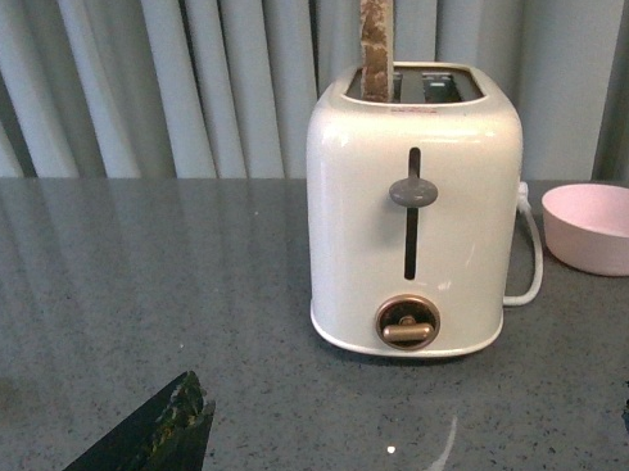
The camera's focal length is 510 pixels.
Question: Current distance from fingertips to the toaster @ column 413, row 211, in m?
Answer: 0.180 meters

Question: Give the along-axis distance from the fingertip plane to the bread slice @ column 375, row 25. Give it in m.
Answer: 0.275 meters

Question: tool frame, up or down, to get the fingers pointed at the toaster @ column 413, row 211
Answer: Down

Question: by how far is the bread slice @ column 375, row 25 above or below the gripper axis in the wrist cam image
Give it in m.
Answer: Up by 0.042 meters

